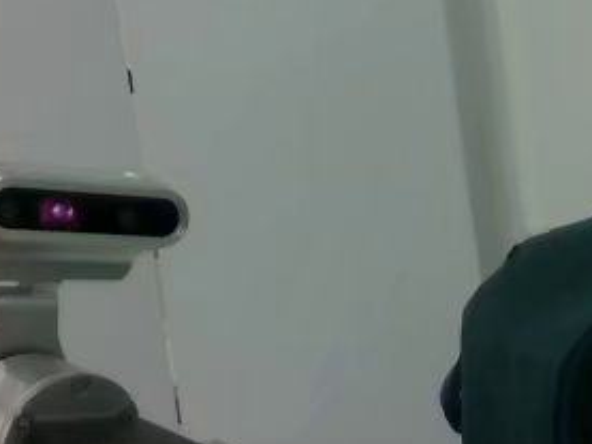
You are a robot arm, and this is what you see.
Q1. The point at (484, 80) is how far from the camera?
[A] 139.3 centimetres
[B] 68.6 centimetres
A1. [A]

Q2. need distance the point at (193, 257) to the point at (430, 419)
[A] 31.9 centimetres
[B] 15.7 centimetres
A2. [A]

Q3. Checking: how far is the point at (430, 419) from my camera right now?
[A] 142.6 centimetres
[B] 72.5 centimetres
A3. [A]

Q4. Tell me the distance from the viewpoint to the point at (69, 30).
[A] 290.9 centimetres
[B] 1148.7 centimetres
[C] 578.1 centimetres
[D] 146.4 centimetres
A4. [D]

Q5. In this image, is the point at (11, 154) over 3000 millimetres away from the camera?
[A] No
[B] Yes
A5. [A]

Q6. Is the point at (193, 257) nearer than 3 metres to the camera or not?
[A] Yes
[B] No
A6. [A]

